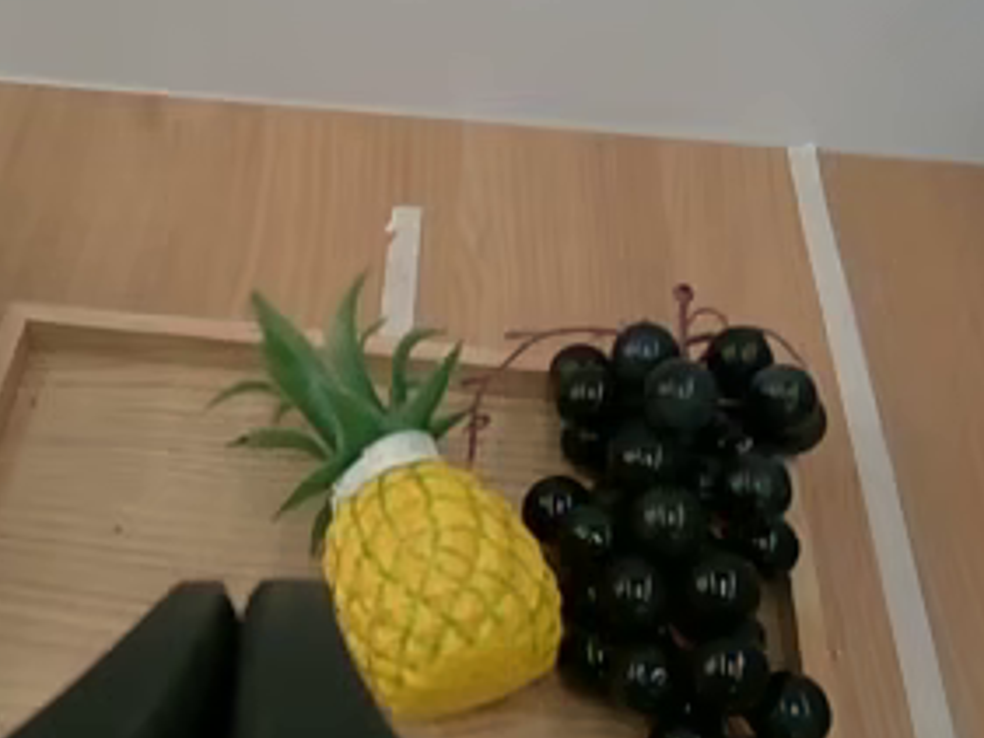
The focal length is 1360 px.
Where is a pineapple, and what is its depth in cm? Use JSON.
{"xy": [442, 589], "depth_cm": 34.0}
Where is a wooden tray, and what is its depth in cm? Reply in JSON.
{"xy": [92, 487], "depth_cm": 42.3}
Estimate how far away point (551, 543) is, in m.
0.393
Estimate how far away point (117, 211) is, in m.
0.524
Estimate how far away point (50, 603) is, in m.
0.394
